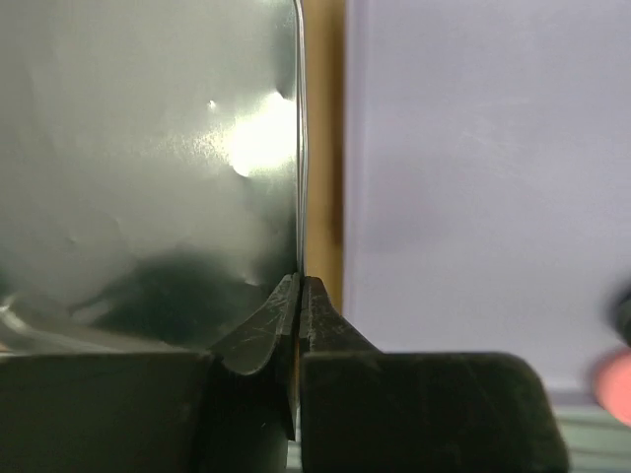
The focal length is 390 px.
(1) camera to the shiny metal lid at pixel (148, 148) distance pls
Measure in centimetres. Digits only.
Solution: 17.0
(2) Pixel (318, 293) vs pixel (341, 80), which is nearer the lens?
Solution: pixel (318, 293)
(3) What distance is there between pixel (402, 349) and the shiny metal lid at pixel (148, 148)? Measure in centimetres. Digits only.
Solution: 17.1
